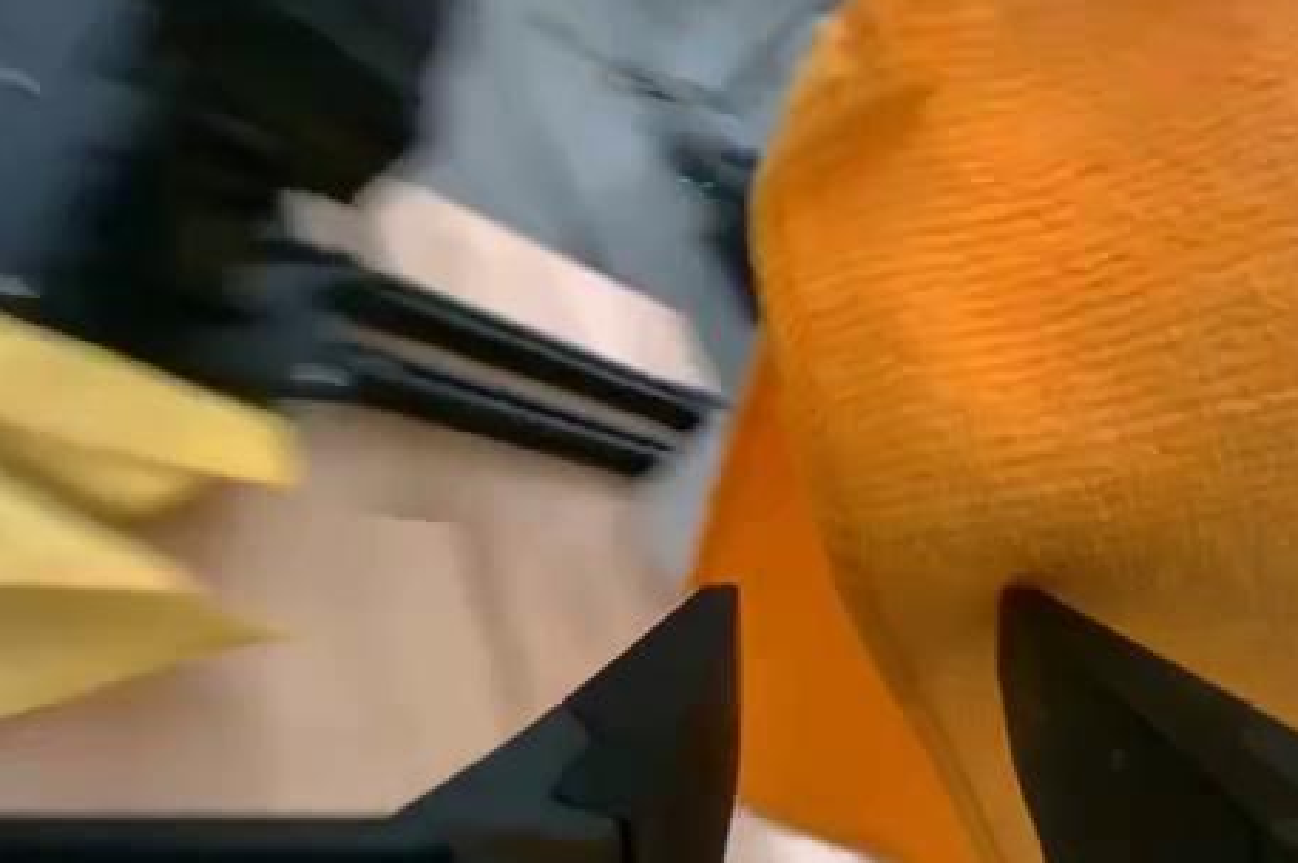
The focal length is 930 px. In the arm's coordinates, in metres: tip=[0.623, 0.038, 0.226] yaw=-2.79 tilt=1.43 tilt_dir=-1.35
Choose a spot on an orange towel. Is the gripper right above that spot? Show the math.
Orange towel: pixel (1217, 237)
Going straight down, the gripper lands at: (862, 647)
Error right in the picture: about -0.006 m (measured parallel to the ground, though from here the point appears right of the landing spot)
Error up in the picture: about 0.014 m
Picture right, in the arm's axes = (cos(yaw), sin(yaw)) = (cos(-2.79), sin(-2.79)) = (-0.939, -0.344)
Picture up, in the arm's axes = (-sin(yaw), cos(yaw)) = (0.344, -0.939)
Move = error right * picture right + error up * picture up = -0.006 * (-0.939, -0.344) + 0.014 * (0.344, -0.939) = (0.010, -0.011) m
New position = tip + move = (0.623, 0.038) + (0.010, -0.011) = (0.633, 0.027) m
Distance to move = sqrt(0.010^2 + (-0.011)^2) = 0.015 m
Lined up (within 0.02 m)? 0.015 < 0.02, so yes
